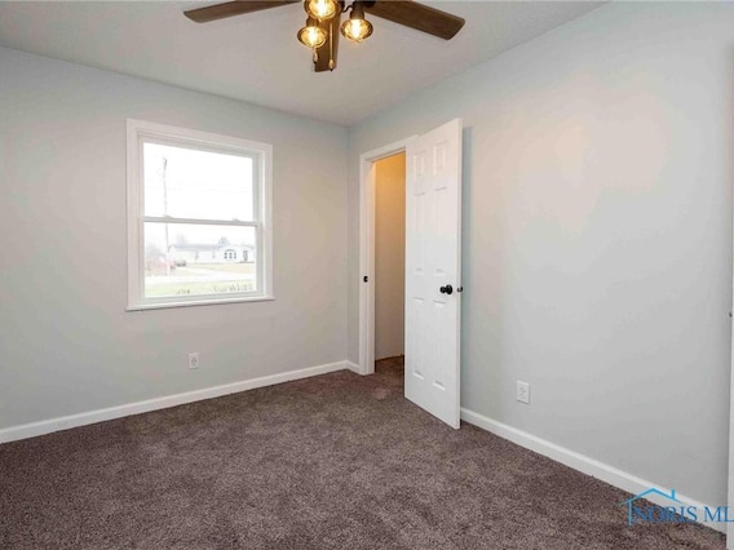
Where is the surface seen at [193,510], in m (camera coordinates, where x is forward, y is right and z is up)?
(1.77, -0.81, -1.09)

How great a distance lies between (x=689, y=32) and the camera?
181 centimetres

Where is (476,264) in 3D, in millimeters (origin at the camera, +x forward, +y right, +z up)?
(2756, 758, 77)

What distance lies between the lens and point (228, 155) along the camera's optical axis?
3351mm

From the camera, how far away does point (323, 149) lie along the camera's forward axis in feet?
12.5

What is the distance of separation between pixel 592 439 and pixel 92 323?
3.25m

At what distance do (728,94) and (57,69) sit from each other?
12.2ft

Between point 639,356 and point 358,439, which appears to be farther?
point 358,439

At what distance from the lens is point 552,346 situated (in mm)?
2342

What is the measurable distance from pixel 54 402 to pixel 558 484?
3.14 meters

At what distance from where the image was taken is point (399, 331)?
457 cm

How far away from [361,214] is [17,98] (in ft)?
8.66

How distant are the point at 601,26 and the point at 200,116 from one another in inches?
109

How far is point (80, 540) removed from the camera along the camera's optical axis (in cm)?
156

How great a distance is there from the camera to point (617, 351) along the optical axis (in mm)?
2067

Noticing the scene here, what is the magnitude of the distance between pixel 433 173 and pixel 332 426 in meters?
1.94

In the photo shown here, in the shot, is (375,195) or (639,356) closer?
(639,356)

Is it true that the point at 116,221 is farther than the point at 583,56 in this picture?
Yes

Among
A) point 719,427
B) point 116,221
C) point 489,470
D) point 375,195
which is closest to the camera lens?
point 719,427

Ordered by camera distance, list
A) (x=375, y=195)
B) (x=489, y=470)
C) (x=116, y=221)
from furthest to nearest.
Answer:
(x=375, y=195)
(x=116, y=221)
(x=489, y=470)

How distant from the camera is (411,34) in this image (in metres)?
2.29

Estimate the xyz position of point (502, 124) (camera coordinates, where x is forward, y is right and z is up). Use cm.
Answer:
(258, 88, 98)

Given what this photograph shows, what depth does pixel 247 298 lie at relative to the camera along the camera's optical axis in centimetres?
339
